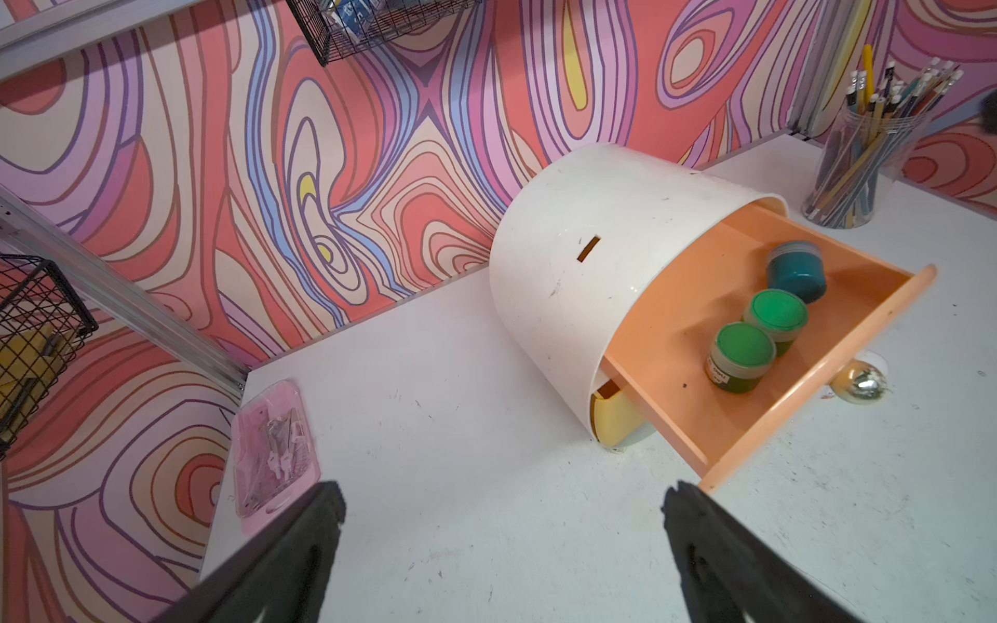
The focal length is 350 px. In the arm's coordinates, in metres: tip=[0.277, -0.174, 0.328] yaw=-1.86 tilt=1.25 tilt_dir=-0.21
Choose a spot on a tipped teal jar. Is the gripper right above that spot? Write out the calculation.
Tipped teal jar: at (798, 273)
Where the gripper would land: (583, 618)
Gap right in the picture ≈ 0.198 m
Gap up in the picture ≈ 0.164 m
Picture right, in the arm's axes = (cos(yaw), sin(yaw)) = (cos(-1.86), sin(-1.86)) = (-0.285, -0.958)
Picture up, in the arm's axes = (-sin(yaw), cos(yaw)) = (0.958, -0.285)
Move = gap right * picture right + gap up * picture up = 0.198 * (-0.285, -0.958) + 0.164 * (0.958, -0.285) = (0.101, -0.236) m
Goal = tip + move = (0.277, -0.174) + (0.101, -0.236) = (0.378, -0.410) m
Distance to move = sqrt(0.101^2 + (-0.236)^2) = 0.257 m
Lined up (within 0.02 m)? 0.257 >= 0.02, so no
